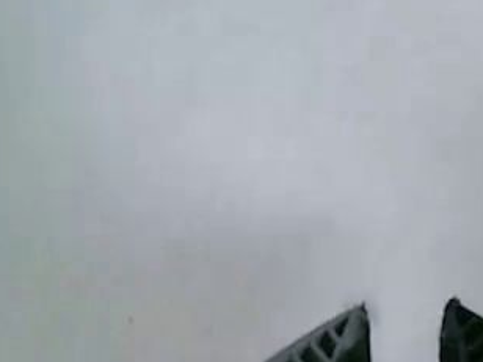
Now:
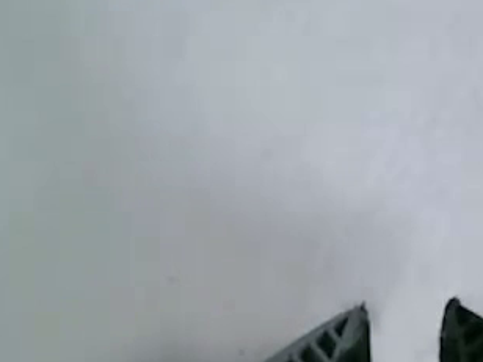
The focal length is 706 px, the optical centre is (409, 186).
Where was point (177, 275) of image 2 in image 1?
[67, 260]
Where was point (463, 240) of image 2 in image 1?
[339, 210]
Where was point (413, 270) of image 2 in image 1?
[293, 240]
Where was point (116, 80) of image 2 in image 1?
[3, 91]
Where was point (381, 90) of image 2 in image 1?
[257, 83]
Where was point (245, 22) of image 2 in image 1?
[125, 31]
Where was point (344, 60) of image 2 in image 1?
[221, 59]
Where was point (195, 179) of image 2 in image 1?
[81, 174]
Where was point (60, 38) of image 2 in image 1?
out of view
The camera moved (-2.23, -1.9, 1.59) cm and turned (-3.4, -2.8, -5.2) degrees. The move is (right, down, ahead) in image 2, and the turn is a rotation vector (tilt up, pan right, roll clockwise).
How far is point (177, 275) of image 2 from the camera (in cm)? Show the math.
Match in image 1: (67, 260)
Lens distortion: small
With the camera's turn undone = (67, 260) rotated by (3.4, 2.8, 5.2) degrees = (106, 188)
Shift in y = 188 - 275 = -87 px
Pixels from centre = 188 - 186 = 2 px
Depth = (focal length * move down - pixels from centre * move ahead) / shift = (706 * (-1.9) - 2 * 1.59) / (-87) = (-1341.4 - 3.18) / (-87) = -1344.58 / (-87) = 15.5 cm
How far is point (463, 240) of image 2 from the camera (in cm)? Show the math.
Match in image 1: (339, 210)
Lens distortion: small
With the camera's turn undone = (339, 210) rotated by (3.4, 2.8, 5.2) degrees = (374, 163)
Shift in x = 374 - 463 = -89 px
Pixels from centre = 374 - 409 = -35 px
Depth = (focal length * move right - pixels from centre * move ahead) / shift = (706 * (-2.23) - (-35) * 1.59) / (-89) = (-1574.38 - (-55.65)) / (-89) = -1518.73 / (-89) = 17.1 cm
